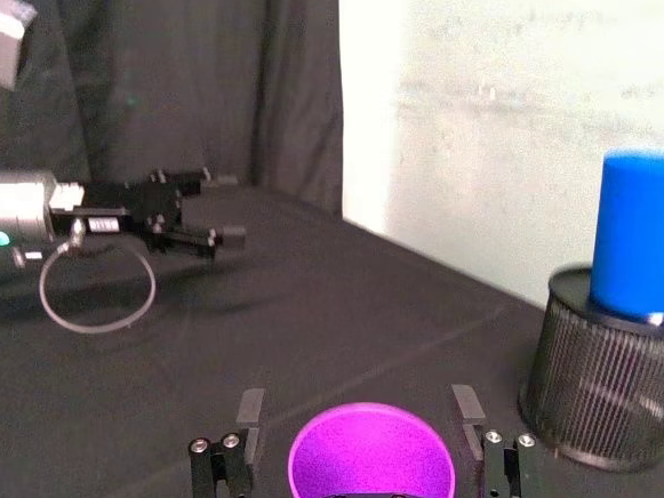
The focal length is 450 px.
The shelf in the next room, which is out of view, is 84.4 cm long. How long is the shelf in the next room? The shelf in the next room is 84.4 cm long.
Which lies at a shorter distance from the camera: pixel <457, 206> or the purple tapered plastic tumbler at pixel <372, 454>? purple tapered plastic tumbler at pixel <372, 454>
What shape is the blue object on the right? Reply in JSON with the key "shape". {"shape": "cylinder"}
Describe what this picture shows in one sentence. A gripper's fingers sit on either side of a round purple object on a dark surface, with a blue object on a black ribbed or mesh container to the right and another robot gripper to the left.
